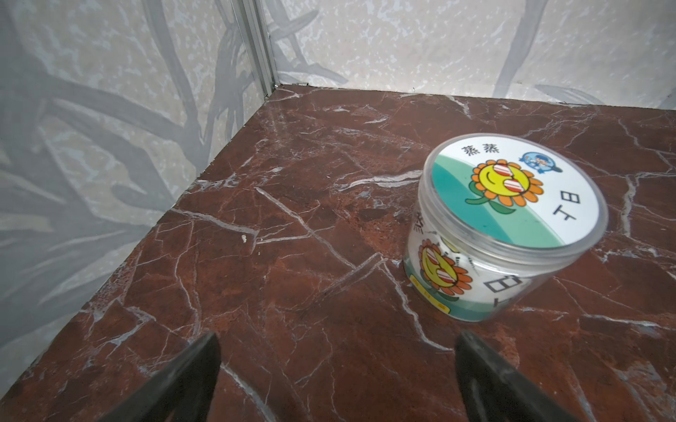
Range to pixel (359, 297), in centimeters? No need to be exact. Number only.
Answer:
18
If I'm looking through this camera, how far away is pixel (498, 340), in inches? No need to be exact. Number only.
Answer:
6
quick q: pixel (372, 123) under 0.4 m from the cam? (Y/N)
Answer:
Y.
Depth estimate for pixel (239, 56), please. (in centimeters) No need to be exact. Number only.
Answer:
38
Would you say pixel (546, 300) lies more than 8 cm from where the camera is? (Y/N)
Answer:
Y.
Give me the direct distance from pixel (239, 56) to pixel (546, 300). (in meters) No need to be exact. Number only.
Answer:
0.47
